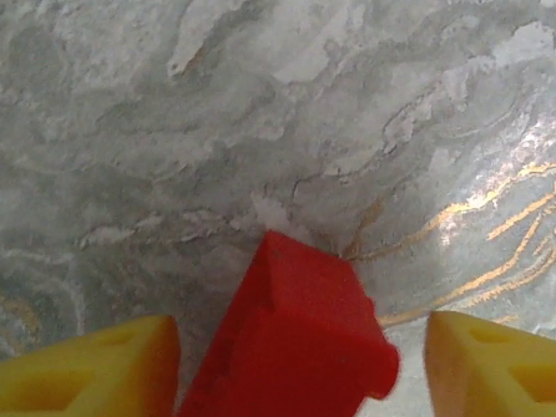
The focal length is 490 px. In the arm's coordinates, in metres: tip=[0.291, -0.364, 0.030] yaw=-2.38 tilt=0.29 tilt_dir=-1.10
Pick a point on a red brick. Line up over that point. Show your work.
Red brick: pixel (292, 344)
Spot straight below the gripper: (299, 341)
Error right in the picture ≈ -0.003 m
Error up in the picture ≈ 0.013 m
Picture right, in the arm's axes = (cos(yaw), sin(yaw)) = (cos(-2.38), sin(-2.38)) = (-0.724, -0.690)
Picture up, in the arm's axes = (-sin(yaw), cos(yaw)) = (0.690, -0.724)
Move = error right × picture right + error up × picture up = -0.003 × (-0.724, -0.690) + 0.013 × (0.690, -0.724) = (0.011, -0.007) m
New position = tip + move = (0.291, -0.364) + (0.011, -0.007) = (0.302, -0.371) m
Distance to move = √(0.011² + (-0.007)²) = 0.013 m
Already lined up (within 0.02 m)? 0.013 < 0.02, so yes
